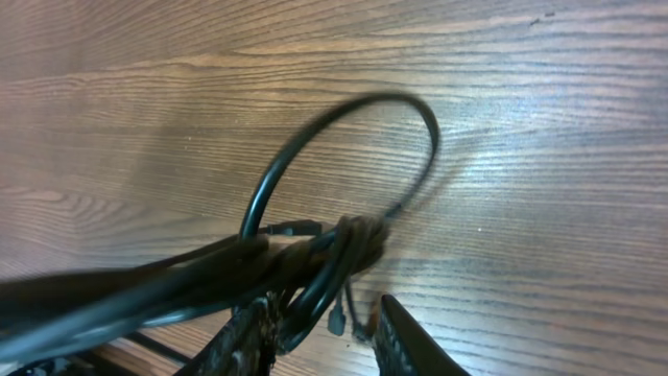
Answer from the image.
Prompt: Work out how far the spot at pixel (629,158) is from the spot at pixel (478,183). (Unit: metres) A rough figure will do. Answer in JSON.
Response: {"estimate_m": 0.08}

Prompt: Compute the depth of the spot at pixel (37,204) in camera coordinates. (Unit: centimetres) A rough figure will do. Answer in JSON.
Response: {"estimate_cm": 50}

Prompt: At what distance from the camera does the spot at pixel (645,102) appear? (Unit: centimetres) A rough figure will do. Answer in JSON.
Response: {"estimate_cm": 19}

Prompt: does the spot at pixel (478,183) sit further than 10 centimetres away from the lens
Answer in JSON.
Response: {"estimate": true}

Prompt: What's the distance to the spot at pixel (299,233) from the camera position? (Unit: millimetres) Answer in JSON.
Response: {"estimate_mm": 289}

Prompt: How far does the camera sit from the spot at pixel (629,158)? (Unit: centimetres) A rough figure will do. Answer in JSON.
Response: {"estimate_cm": 19}

